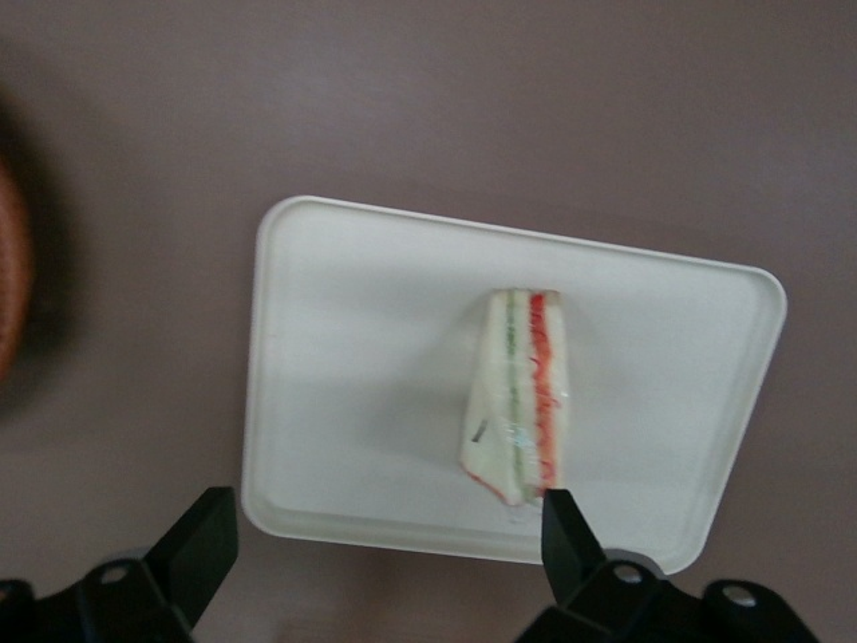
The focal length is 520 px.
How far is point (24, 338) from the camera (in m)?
0.368
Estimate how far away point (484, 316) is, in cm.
37.7
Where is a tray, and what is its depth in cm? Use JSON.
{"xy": [362, 348], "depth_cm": 38.1}
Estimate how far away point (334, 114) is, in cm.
33.8
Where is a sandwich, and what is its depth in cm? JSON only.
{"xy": [521, 397], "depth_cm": 31.2}
